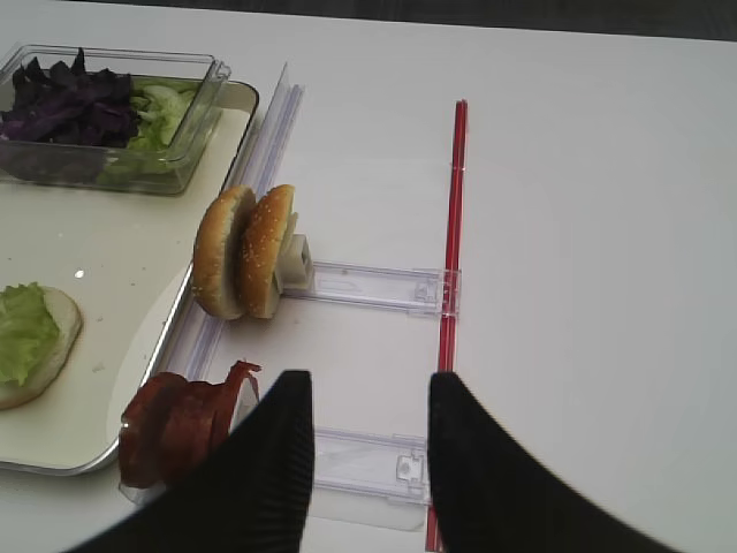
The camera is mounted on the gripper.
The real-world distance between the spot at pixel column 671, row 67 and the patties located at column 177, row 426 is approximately 22 inches.
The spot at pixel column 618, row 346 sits 15 inches from the camera.
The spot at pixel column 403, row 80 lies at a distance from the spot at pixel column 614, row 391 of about 14 inches.
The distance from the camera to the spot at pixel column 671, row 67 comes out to 23 inches.
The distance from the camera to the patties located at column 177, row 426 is 12 inches.
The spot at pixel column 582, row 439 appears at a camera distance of 14 inches.
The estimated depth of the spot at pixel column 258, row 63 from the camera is 23 inches.
